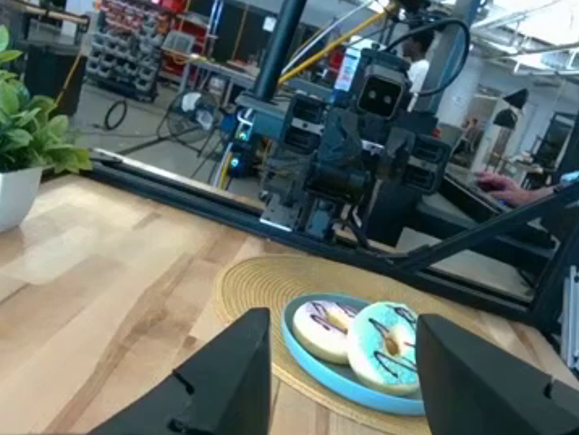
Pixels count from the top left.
Query: How far must I push the gripper forward so the fingertips line up with the white-purple donut @ <322, 319>?
(a) 301 mm
(b) 429 mm
Result: a
